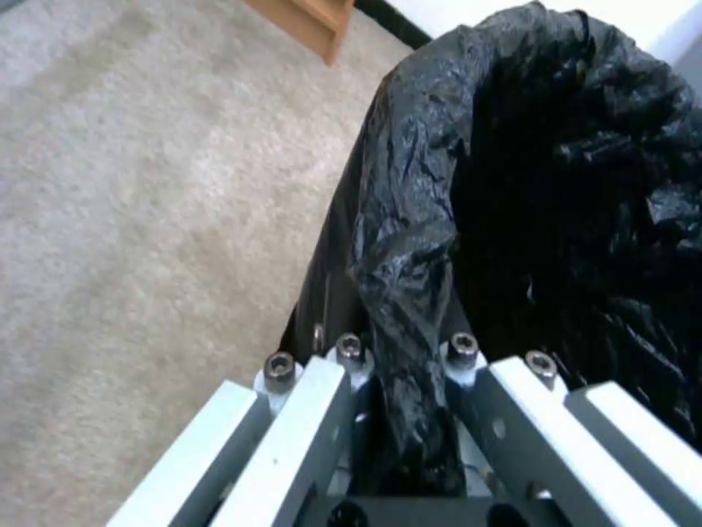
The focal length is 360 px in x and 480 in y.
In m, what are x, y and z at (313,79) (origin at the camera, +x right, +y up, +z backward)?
(-0.077, 0.272, -0.709)

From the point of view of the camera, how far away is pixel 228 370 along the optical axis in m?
0.369

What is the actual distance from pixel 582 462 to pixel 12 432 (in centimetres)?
37.5

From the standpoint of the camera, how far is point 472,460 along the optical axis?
3.60 inches

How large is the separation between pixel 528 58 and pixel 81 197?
43.3 centimetres

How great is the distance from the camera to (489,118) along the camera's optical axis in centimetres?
16.7

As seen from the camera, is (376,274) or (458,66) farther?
(458,66)

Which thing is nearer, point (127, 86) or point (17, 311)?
point (17, 311)

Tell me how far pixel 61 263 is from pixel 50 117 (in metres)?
0.158

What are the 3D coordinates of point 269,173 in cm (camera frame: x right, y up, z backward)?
(-12.2, 9.9, -53.0)

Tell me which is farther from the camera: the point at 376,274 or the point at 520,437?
the point at 376,274

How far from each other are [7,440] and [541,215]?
40.1 centimetres

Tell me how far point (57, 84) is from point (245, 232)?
0.263 meters

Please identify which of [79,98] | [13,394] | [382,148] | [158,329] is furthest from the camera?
[79,98]

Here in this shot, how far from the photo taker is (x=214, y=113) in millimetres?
537

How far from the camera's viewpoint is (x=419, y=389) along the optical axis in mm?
89

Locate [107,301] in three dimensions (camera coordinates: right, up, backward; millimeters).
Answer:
(-239, -28, -346)

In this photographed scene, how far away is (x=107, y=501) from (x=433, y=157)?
0.320 meters

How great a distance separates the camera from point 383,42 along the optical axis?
3.133 feet

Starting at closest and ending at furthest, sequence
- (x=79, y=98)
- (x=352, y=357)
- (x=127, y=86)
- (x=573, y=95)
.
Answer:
(x=352, y=357), (x=573, y=95), (x=79, y=98), (x=127, y=86)

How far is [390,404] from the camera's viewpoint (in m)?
0.088

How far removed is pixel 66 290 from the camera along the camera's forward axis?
1.097 ft

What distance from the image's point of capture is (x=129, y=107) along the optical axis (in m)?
0.468
